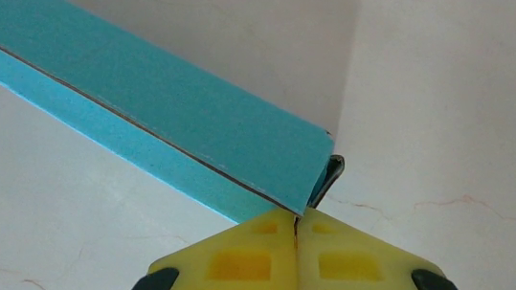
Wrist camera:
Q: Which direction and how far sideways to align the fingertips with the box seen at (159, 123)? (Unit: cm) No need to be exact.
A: 3cm left
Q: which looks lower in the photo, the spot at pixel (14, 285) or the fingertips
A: the spot at pixel (14, 285)
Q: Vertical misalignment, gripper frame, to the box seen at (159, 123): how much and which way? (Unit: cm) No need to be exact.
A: 3cm up
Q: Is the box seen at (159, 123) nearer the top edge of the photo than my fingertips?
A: yes
